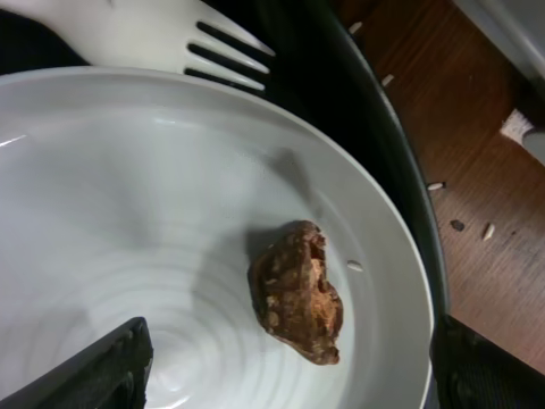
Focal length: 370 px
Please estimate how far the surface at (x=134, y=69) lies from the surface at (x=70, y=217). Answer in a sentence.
Going straight from the surface at (x=134, y=69) to the surface at (x=70, y=217) covers 4.8 cm.
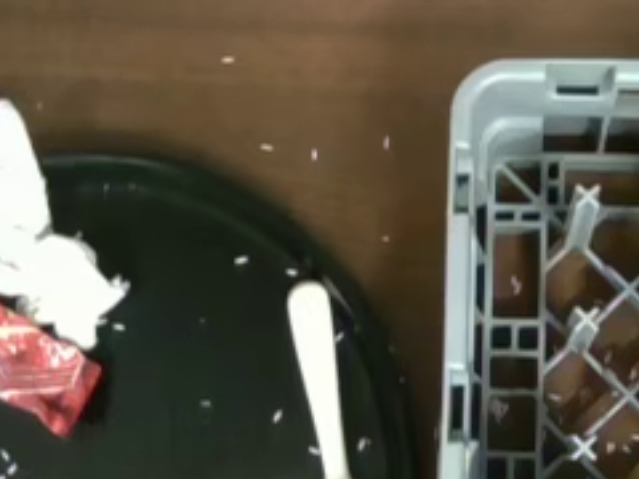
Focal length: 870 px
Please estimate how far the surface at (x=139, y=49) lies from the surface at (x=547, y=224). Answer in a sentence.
Going straight from the surface at (x=139, y=49) to the surface at (x=547, y=224) covers 26.0 cm.
